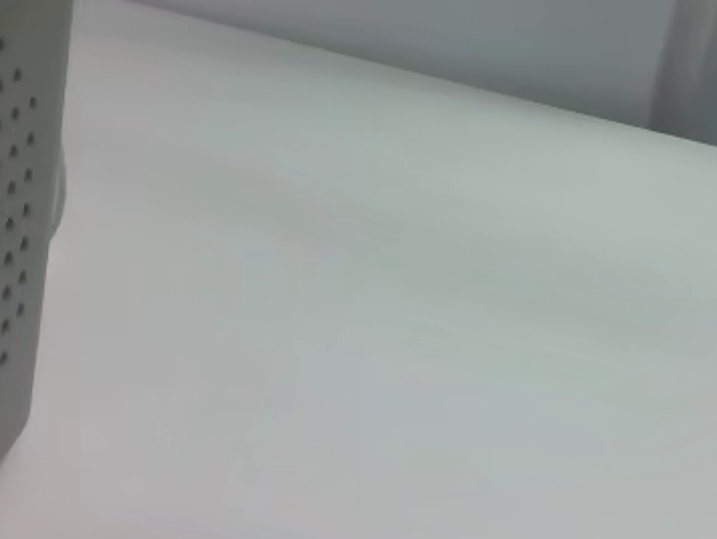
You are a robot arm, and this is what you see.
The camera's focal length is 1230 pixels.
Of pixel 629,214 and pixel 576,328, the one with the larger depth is pixel 629,214.
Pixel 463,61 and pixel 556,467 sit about 48 cm from each other.
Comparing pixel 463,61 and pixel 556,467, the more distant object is pixel 463,61.
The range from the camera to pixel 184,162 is 63 cm.
